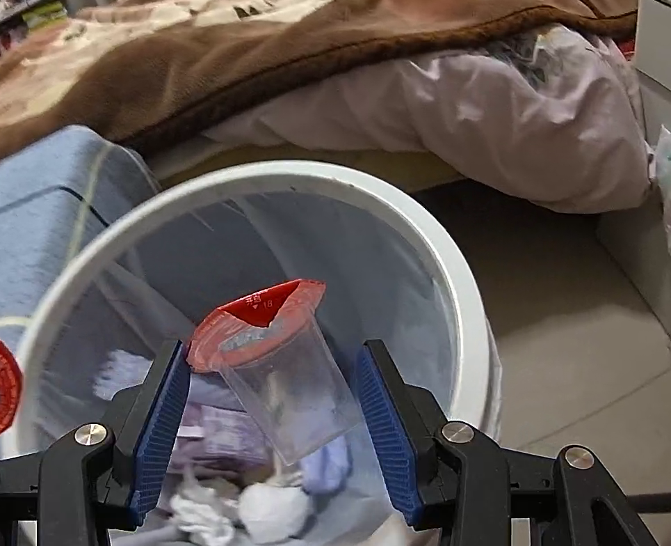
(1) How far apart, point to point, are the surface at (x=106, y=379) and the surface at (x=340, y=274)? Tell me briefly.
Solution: The distance separating the surface at (x=106, y=379) and the surface at (x=340, y=274) is roughly 159 mm.
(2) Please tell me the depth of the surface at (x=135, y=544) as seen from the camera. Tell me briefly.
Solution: Along the camera's viewing axis, the surface at (x=135, y=544) is 167 mm out.
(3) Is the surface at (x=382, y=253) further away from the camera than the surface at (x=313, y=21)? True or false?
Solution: false
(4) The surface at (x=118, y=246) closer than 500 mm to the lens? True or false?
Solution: true
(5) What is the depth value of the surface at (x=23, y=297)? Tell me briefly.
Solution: The range from the camera to the surface at (x=23, y=297) is 228 mm.
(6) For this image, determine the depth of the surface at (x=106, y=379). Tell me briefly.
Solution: The surface at (x=106, y=379) appears at a camera distance of 232 mm.
